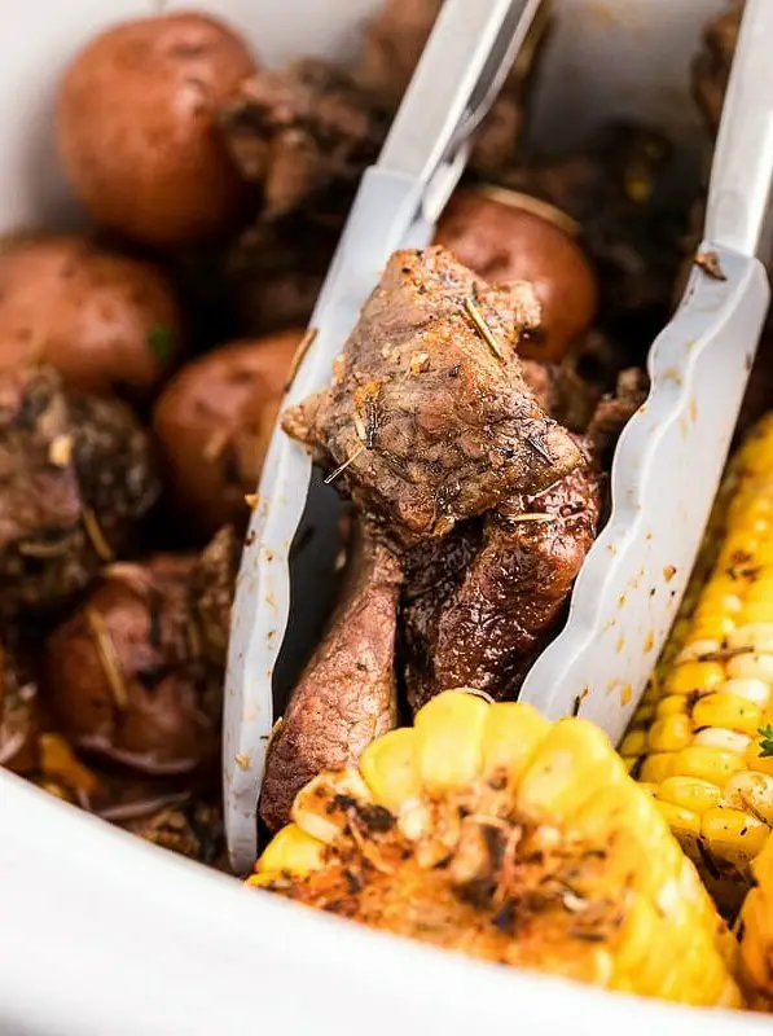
The z-distance from the camera to the corn on the cob seen at (509, 854) is 22 centimetres.
The breadth of the browned meat piece seen at (434, 403) is about 4 centimetres.
In camera coordinates, the seared beef chunk seen at (341, 685) has a depth of 26 centimetres.
Measured from the camera, the red potato seen at (144, 664) is 32 centimetres away.
In the real world, the longest dimension of the small whole potato seen at (153, 128) is about 4 centimetres.
Between the browned meat piece seen at (434, 403) and the red potato seen at (144, 664), the distance is 9 centimetres.
